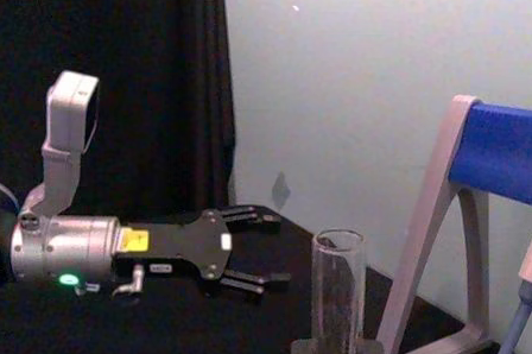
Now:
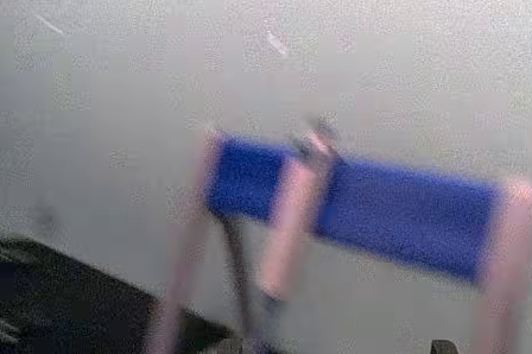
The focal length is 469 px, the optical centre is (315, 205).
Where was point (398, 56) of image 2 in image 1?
out of view
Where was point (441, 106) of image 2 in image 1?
out of view
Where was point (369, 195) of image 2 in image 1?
out of view
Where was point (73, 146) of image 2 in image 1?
[309, 123]
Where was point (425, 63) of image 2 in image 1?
out of view
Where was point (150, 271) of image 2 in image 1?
[374, 247]
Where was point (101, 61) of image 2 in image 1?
[339, 38]
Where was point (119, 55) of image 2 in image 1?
[357, 30]
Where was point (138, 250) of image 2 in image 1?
[364, 225]
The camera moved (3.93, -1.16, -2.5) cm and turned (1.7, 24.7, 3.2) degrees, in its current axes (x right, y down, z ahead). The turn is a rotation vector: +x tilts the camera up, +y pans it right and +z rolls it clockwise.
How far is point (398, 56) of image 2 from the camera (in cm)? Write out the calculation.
Match in image 1: out of view, so can't triangulate
Depth ~ 44.5 cm
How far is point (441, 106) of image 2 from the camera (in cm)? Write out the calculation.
Match in image 1: out of view, so can't triangulate
Depth ~ 43.2 cm
